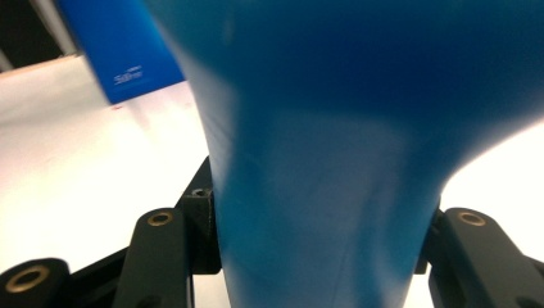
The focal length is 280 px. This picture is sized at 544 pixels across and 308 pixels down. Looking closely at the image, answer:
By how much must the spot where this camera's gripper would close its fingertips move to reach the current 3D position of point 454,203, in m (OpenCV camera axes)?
(0.144, 0.035, 0.118)

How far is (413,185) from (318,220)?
0.82 inches

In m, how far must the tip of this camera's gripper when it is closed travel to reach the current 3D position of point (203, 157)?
0.19

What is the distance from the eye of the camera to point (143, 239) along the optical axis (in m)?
0.07

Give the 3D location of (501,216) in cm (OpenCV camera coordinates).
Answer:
(18.2, 5.0, 22.0)

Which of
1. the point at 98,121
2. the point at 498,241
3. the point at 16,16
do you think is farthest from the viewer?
the point at 16,16

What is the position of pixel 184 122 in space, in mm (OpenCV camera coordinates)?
(-104, -37, 331)

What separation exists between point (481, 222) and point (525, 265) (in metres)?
0.01

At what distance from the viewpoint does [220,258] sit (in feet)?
0.27

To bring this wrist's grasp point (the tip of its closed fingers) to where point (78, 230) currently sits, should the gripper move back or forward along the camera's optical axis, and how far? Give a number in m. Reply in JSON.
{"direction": "forward", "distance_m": 0.111}

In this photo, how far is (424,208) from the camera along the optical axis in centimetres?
6.3

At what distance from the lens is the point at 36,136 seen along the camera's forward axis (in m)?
0.32

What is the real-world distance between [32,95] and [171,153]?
0.27 meters

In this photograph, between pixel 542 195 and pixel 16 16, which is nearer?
pixel 542 195

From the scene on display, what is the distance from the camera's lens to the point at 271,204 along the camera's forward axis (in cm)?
6.1

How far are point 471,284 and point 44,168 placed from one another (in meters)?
0.35

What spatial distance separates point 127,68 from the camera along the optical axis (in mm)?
352

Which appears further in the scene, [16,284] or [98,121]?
[98,121]

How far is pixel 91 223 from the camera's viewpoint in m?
0.23

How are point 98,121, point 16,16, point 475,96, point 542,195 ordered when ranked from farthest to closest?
1. point 16,16
2. point 98,121
3. point 542,195
4. point 475,96

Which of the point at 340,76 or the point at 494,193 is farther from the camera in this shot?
the point at 494,193

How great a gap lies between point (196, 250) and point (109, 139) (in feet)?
0.94

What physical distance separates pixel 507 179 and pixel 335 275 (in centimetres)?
26.5

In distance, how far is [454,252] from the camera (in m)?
0.06

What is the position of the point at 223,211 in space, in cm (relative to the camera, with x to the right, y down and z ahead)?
(-1.2, 1.5, 7.1)

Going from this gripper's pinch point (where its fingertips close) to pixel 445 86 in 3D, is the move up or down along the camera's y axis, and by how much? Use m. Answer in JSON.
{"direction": "up", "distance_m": 0.017}

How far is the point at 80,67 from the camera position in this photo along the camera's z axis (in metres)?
0.47
